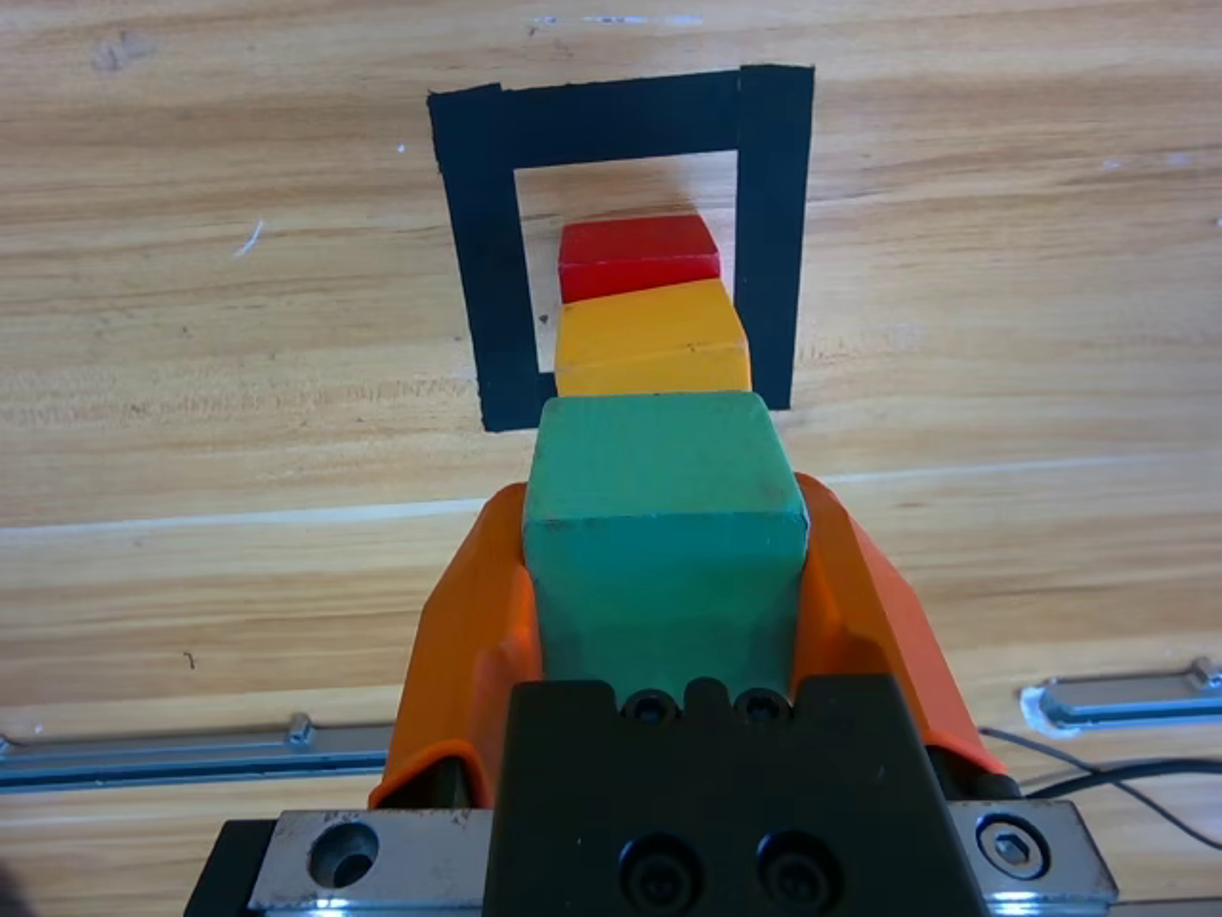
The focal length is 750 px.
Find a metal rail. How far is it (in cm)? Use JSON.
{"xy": [1119, 703], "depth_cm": 31.5}
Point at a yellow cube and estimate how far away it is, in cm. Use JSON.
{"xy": [646, 342], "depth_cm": 15.9}
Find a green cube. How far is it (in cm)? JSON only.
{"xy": [661, 524], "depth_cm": 10.9}
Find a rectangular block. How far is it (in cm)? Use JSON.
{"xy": [640, 260], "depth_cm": 18.1}
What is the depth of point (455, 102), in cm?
19.9
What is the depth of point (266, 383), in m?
0.242
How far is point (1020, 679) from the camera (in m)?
0.323
